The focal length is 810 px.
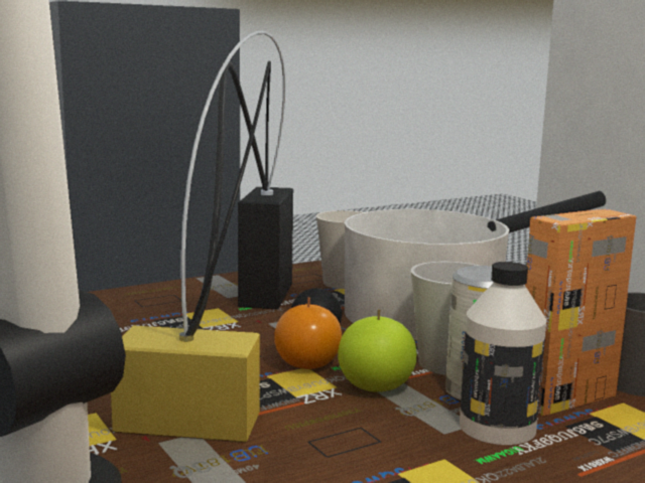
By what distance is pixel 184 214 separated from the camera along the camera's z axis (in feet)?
2.23

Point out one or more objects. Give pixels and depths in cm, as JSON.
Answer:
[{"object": "bottle", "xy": [503, 360], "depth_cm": 66.9}, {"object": "box", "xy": [581, 302], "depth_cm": 73.3}]

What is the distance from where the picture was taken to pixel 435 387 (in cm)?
79.9

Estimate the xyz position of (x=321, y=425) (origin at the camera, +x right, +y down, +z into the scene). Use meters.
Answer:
(0.000, 0.163, 0.715)

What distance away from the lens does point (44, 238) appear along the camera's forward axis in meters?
0.49

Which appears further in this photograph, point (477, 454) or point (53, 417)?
point (477, 454)

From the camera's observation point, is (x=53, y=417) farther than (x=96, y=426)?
No

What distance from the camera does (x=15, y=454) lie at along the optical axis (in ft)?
1.68

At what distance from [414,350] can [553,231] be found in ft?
0.57

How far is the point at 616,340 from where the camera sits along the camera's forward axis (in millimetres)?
770

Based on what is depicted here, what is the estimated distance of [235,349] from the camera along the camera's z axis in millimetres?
673

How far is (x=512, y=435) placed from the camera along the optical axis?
2.247 ft

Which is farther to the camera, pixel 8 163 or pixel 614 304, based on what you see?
pixel 614 304

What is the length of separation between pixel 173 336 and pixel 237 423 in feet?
0.31

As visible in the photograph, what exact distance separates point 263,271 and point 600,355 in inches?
16.74

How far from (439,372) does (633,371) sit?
7.39 inches

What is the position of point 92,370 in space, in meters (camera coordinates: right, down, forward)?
(-0.147, 0.083, 0.516)

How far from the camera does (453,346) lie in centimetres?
76.2
